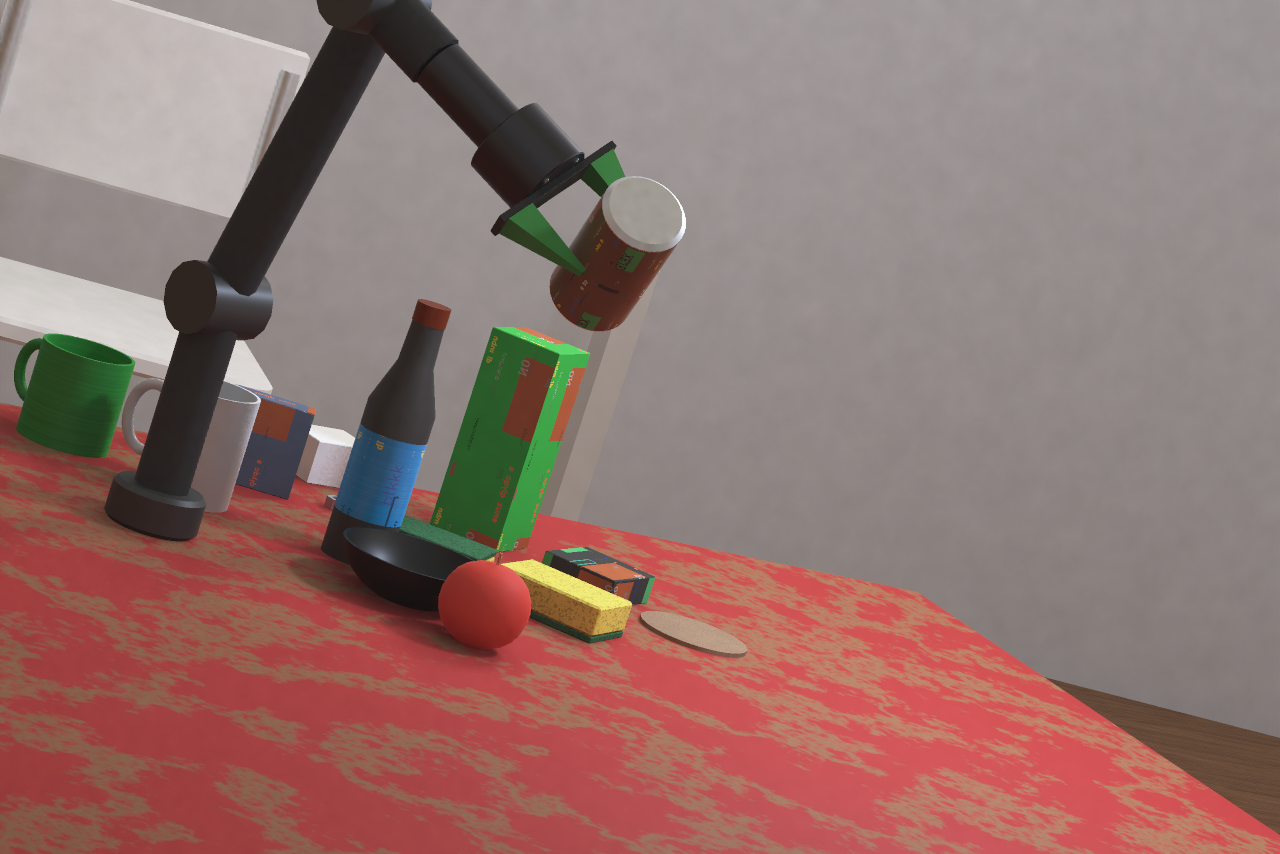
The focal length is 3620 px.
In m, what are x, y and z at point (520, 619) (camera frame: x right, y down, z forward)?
(-0.097, 0.156, 2.929)

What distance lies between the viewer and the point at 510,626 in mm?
2923

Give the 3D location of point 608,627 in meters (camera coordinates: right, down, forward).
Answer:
(-0.027, 0.172, 3.109)

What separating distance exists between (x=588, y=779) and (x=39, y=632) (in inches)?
16.39

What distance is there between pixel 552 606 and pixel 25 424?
1.609ft

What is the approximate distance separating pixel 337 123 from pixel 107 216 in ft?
10.992

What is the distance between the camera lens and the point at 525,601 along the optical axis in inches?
115.47

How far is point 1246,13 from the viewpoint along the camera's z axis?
658.5cm

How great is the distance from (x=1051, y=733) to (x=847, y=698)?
23.5 centimetres

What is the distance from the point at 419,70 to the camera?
2728 mm

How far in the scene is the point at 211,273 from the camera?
292.2 cm

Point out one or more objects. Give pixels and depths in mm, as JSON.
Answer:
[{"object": "box", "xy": [275, 445], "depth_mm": 3237}, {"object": "sponge", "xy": [572, 603], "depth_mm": 3090}]

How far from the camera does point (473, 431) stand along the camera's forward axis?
130.50 inches

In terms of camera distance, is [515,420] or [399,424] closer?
[399,424]

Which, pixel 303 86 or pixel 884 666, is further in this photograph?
pixel 884 666

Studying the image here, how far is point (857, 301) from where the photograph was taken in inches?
257.54

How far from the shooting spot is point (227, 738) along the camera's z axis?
248.5 centimetres

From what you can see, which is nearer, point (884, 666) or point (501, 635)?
point (501, 635)
